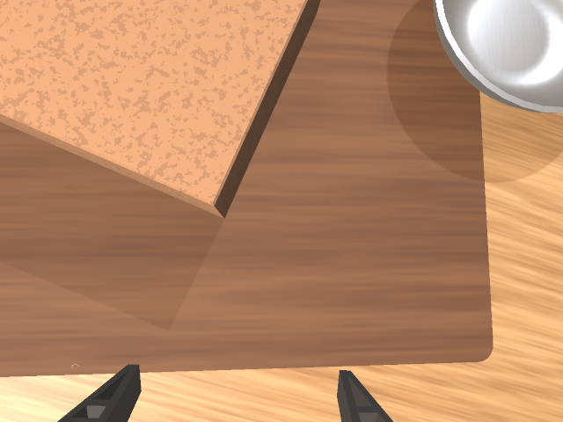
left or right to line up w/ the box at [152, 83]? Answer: Left.
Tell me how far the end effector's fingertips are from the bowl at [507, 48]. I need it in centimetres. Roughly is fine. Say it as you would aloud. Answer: Twenty-one centimetres.
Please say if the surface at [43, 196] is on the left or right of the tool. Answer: Left.
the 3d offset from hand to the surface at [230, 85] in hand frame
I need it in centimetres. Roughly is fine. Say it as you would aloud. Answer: Left by zero centimetres, up by ten centimetres, forward by three centimetres.
